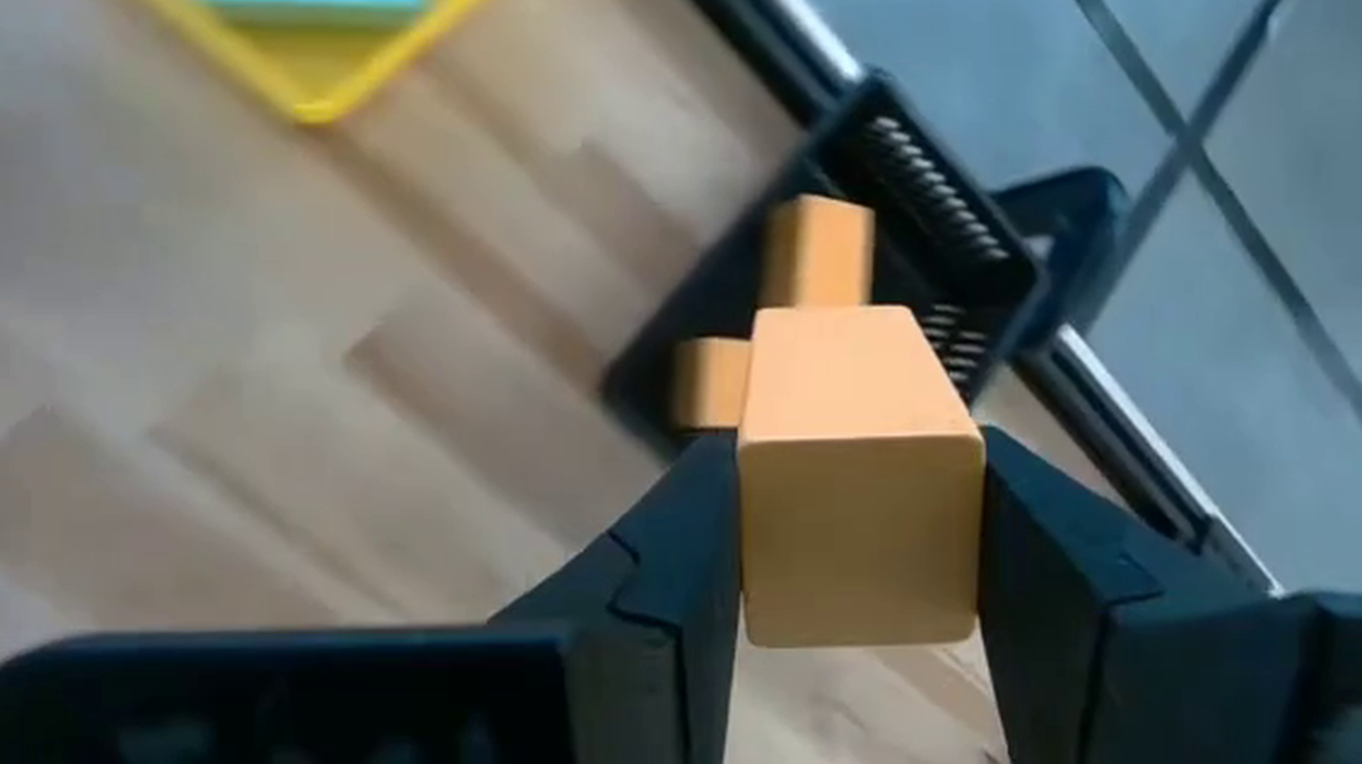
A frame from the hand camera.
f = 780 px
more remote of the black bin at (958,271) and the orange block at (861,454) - The black bin
